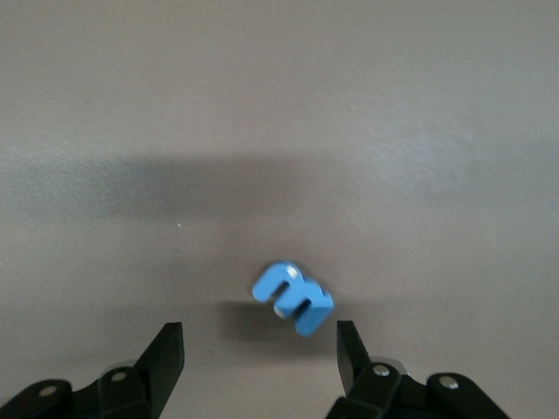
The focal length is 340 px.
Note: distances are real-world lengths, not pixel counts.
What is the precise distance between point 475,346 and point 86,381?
0.683 ft

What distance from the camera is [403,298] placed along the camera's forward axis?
0.562 ft

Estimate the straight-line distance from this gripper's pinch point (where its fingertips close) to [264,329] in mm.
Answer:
13

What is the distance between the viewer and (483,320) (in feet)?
0.561

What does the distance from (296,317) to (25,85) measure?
0.178 metres

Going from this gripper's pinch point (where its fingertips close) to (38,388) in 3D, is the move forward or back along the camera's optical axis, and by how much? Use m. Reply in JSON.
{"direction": "back", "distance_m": 0.064}

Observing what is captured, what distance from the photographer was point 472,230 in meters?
0.166

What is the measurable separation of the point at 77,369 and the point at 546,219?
0.838 feet

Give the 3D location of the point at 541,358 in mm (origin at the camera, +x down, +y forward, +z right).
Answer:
(76, 172, 134)

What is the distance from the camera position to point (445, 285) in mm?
170

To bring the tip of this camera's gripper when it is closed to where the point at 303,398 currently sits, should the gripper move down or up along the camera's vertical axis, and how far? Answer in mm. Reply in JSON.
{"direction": "down", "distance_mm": 41}

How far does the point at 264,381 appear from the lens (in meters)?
0.179

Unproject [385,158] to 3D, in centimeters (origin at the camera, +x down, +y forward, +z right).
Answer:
(-2.5, 16.4, 5.0)

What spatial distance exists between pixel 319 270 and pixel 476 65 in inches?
4.83

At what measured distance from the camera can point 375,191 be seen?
166 mm

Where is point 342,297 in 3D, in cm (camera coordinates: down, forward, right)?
(4.4, 17.3, 3.1)

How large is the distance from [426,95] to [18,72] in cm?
19.9

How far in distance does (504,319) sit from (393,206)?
0.082 meters

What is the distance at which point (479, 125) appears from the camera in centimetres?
16.0

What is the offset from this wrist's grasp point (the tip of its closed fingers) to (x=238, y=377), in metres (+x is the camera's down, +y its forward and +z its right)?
(0.029, 0.016, -0.012)

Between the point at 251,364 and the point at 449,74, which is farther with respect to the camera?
the point at 251,364

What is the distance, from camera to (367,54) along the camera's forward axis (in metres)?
0.158

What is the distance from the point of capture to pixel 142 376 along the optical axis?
0.116 meters
